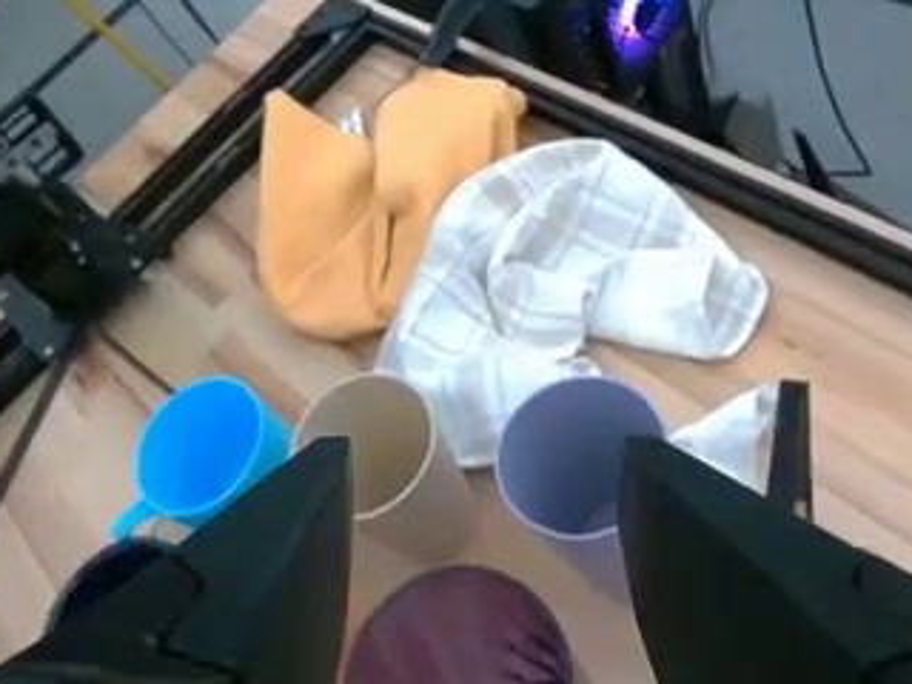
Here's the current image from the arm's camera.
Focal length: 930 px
Along the viewing direction, how far away is the beige cup? In inches, please. Tell me briefly.
Approximately 18 in.
In the wrist camera image, what side-to-side and up-down translation aligns the tool tip with the beige cup? In inches, please. Tell me briefly.
Adjust 0 in to the left and 7 in down.
